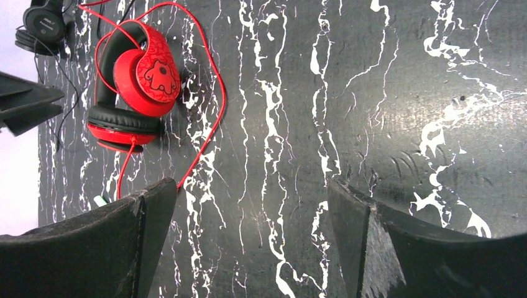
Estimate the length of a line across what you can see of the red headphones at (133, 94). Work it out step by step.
Actual size ~ 16.9 cm
Edges: (115, 150), (155, 29)
Size in the image = sqrt((155 - 115)**2 + (150 - 29)**2) = 127 px
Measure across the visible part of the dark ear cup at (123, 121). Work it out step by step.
Actual size ~ 2.7 cm
Edges: (121, 131), (126, 110)
Size in the image = sqrt((126 - 121)**2 + (131 - 110)**2) = 22 px
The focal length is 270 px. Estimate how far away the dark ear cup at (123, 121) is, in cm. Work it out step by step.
Distance = focal length * actual size / size in the image = 270 * 2.7 / 22 = 33.1 cm
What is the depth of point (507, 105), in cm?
18.7
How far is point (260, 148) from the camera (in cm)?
30.3
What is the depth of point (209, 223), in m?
0.347
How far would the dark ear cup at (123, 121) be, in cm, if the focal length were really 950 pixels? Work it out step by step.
Distance = focal length * actual size / size in the image = 950 * 2.7 / 22 = 116.6 cm
